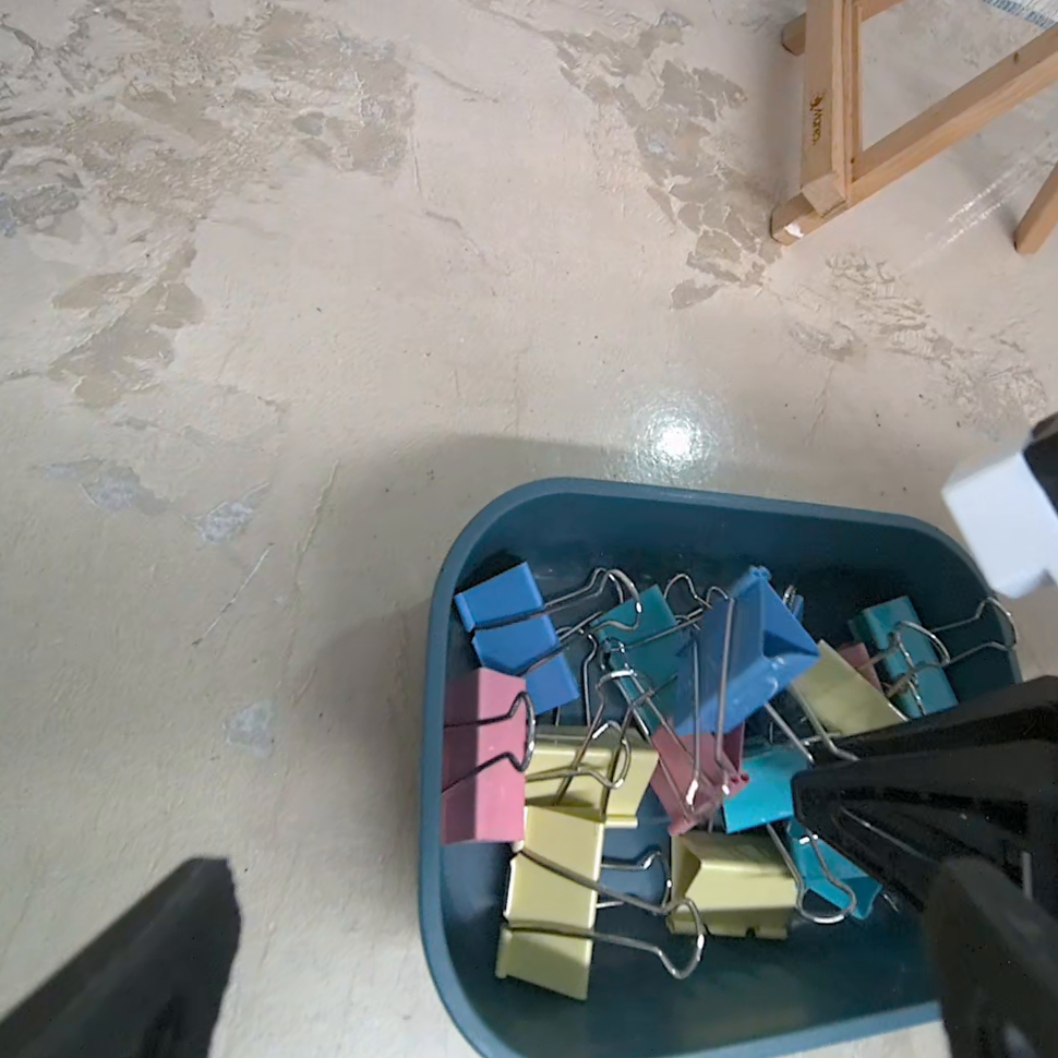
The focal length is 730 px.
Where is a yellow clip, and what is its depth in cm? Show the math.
Location: (731, 873)
Edges: (673, 882), (797, 888)
Size in pixels = √((797 − 673)² + (888 − 882)²) = 124 px
Real size ≈ 4.9 cm
Depth = focal length × real size / size in pixels = 730 × 4.9 / 124 = 28.8 cm
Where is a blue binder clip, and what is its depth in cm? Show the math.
Location: (753, 637)
Edges: (700, 622), (765, 704)
Size in pixels = √((765 − 700)² + (704 − 622)²) = 105 px
Real size ≈ 3.5 cm
Depth = focal length × real size / size in pixels = 730 × 3.5 / 105 = 24.3 cm
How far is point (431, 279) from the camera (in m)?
0.32
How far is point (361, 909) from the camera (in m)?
0.24
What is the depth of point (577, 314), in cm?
34.9
